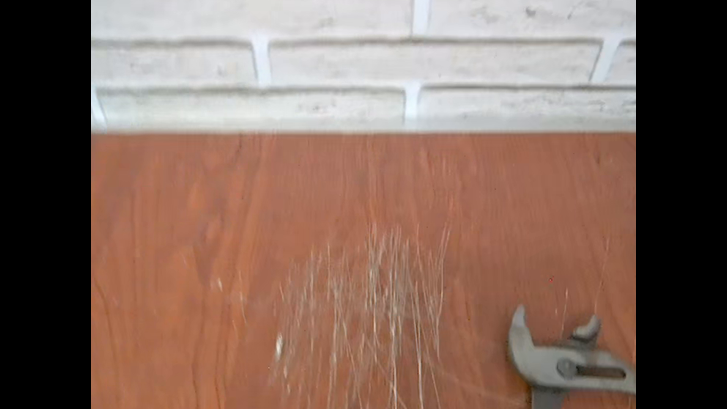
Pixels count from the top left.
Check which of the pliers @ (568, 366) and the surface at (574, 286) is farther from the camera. Looks like the surface at (574, 286).
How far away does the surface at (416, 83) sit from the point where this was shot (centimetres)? 46 centimeters.
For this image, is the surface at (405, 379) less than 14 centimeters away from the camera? No
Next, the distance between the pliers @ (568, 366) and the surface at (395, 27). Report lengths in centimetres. Approximately 28 centimeters.
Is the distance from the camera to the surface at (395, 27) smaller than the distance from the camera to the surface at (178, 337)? No
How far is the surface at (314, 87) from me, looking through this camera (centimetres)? Close to 46 centimeters.
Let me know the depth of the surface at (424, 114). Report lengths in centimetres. 48 centimeters.
